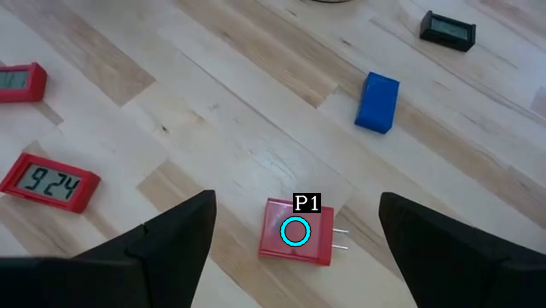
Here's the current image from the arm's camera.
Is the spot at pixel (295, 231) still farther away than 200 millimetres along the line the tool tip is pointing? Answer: No
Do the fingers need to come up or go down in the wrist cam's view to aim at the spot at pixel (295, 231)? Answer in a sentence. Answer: Shift down, then it points at the spot at pixel (295, 231).
